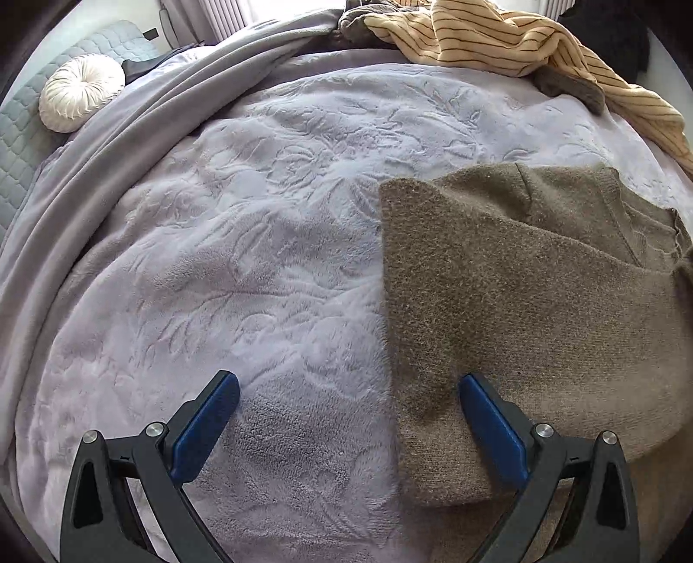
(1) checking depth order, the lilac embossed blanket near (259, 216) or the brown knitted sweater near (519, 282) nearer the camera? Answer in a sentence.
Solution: The closer one is the brown knitted sweater.
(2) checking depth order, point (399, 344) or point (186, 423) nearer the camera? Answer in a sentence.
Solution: The closer one is point (186, 423).
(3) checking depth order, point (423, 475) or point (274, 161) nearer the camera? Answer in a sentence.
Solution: The closer one is point (423, 475).
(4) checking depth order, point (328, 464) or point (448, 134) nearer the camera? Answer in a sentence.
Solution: The closer one is point (328, 464).
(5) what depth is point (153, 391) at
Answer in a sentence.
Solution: It's roughly 0.116 meters from the lens.
